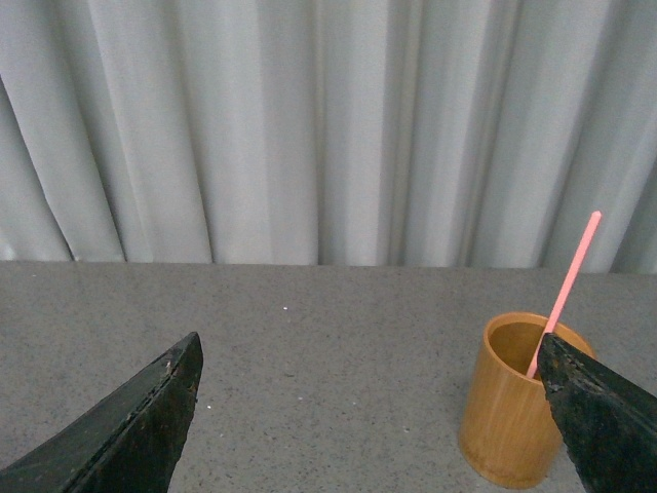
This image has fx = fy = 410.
dist the pink chopstick at (567, 289) to the bamboo holder at (518, 402), in centimetres? Answer in a sentence.
Answer:
The pink chopstick at (567, 289) and the bamboo holder at (518, 402) are 10.1 centimeters apart.
The bamboo holder at (518, 402) is how far from the camera, in centimetres? Answer in a sentence.
Answer:
Looking through the camera, the bamboo holder at (518, 402) is about 30.0 centimeters away.
What depth does the camera see the surface at (287, 209) at, in centimetres? Answer in a sentence.
Answer:
Looking through the camera, the surface at (287, 209) is about 60.5 centimeters away.
What's the range from the camera to the pink chopstick at (567, 289), in centimetres? Answer in a sentence.
Answer:
Seen from the camera, the pink chopstick at (567, 289) lies at a depth of 32.9 centimeters.
Seen from the camera, which is farther off, the surface at (341, 393) or the surface at (102, 104)? Answer in a sentence.
Answer:
Of the two, the surface at (341, 393) and the surface at (102, 104), the farther is the surface at (102, 104).
Is the surface at (94, 358) at less than 30 centimeters from the camera?
Answer:
No.
Estimate how far from the lens the surface at (419, 339) is. Answer in centimetres. Answer in a sentence.
Answer:
The surface at (419, 339) has a depth from the camera of 50.4 centimeters.
